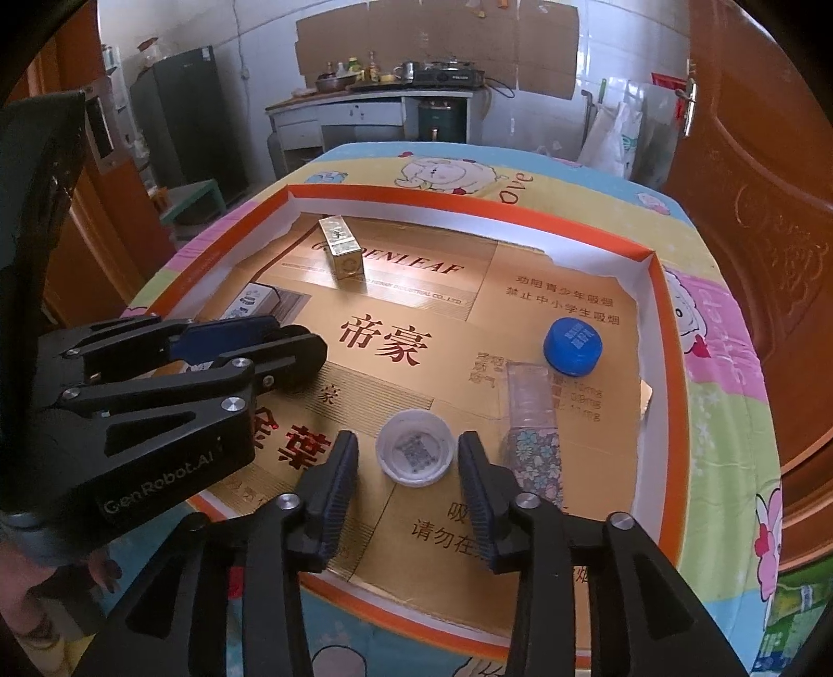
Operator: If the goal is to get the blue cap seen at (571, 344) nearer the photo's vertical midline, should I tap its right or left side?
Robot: right
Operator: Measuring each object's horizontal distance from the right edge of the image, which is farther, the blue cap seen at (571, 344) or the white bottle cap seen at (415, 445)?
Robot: the white bottle cap
